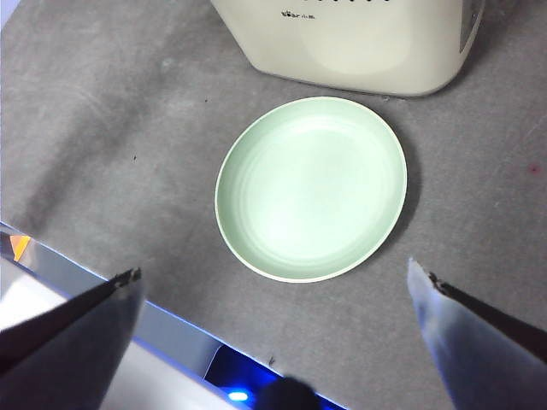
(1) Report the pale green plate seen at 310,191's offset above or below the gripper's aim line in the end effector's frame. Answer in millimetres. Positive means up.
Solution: -61
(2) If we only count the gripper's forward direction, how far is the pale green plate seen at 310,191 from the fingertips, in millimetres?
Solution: 264
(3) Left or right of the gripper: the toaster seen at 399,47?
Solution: right
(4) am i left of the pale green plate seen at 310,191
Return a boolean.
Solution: true
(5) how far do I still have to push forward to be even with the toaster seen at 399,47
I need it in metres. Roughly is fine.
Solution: 0.23
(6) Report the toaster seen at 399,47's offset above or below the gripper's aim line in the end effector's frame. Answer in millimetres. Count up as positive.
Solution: 77
